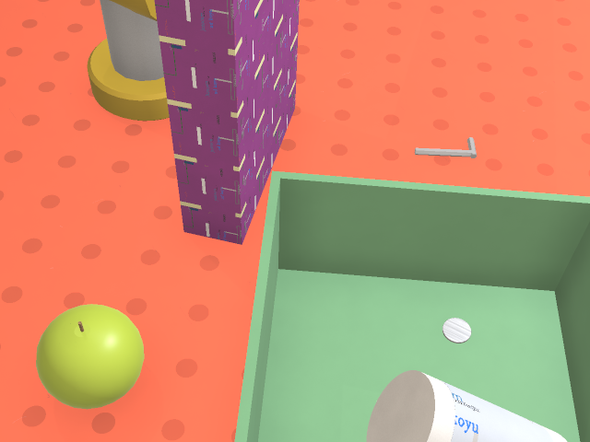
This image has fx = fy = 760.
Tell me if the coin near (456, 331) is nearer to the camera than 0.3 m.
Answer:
no
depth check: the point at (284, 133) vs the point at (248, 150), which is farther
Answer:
The point at (284, 133), it's more distant.
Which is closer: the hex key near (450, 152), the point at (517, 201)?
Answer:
Looks like the point at (517, 201).
